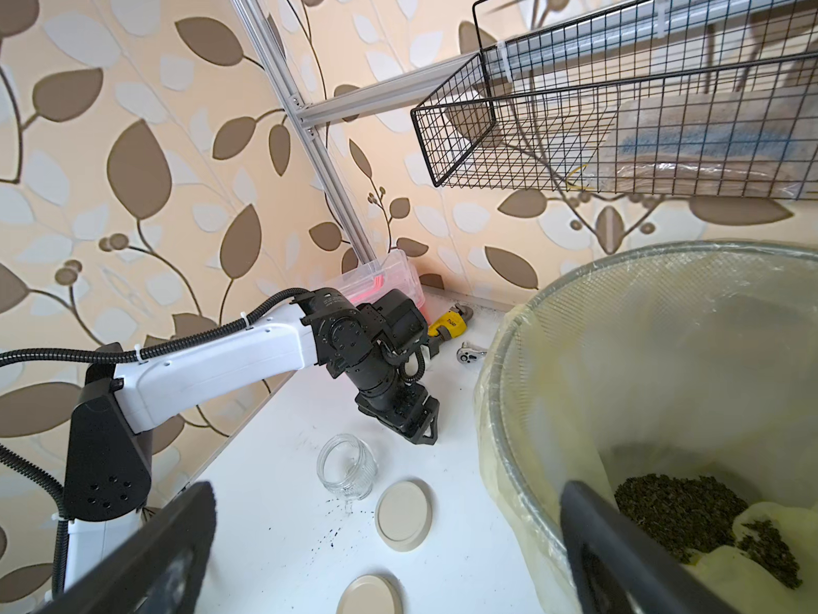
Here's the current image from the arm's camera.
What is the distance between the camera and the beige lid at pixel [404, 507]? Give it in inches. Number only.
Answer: 19.8
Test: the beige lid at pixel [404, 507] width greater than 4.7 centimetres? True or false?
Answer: True.
